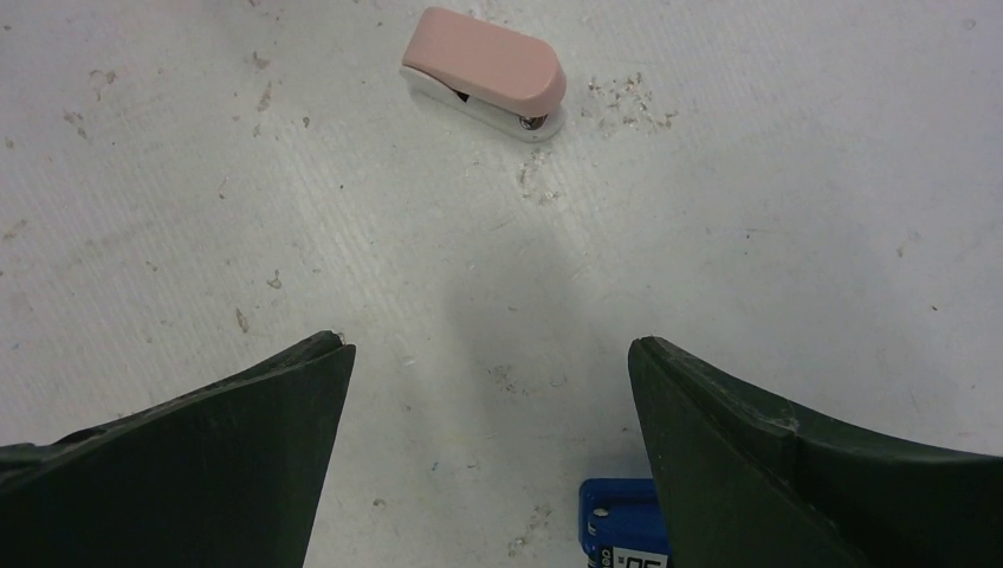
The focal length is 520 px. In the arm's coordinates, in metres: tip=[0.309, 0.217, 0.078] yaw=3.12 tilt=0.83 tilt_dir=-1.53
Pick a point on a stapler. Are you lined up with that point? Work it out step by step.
Stapler: pixel (478, 65)
Where the gripper would land if lowered straight down: (500, 318)
Gap right in the image: about -0.006 m
Gap up in the image: about 0.092 m
Image right, in the arm's axes = (cos(yaw), sin(yaw)) = (cos(3.12), sin(3.12)) = (-1.000, 0.022)
Image up, in the arm's axes = (-sin(yaw), cos(yaw)) = (-0.022, -1.000)
Move = gap right * image right + gap up * image up = -0.006 * (-1.000, 0.022) + 0.092 * (-0.022, -1.000) = (0.004, -0.092) m
Goal = tip + move = (0.309, 0.217) + (0.004, -0.092) = (0.313, 0.125) m
Distance to move = sqrt(0.004^2 + (-0.092)^2) = 0.092 m
Lined up (within 0.02 m)? 0.092 >= 0.02, so no
